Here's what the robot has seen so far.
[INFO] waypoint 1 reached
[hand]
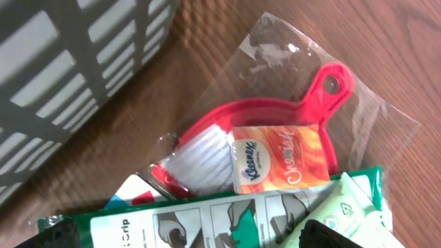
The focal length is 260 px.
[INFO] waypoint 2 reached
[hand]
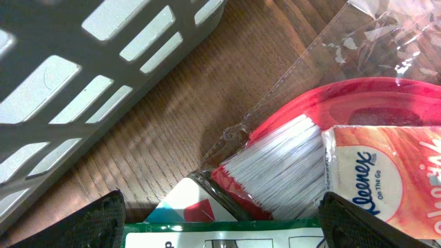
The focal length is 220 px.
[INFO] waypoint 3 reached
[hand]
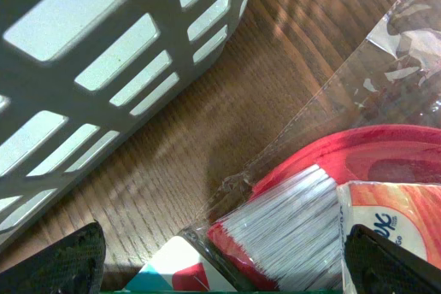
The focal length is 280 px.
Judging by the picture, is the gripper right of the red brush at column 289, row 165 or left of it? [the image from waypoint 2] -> left
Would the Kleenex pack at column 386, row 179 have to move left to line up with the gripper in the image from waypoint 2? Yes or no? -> Yes
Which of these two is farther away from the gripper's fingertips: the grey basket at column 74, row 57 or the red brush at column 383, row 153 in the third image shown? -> red brush
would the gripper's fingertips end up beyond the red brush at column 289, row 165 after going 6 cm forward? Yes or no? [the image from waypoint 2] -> Yes
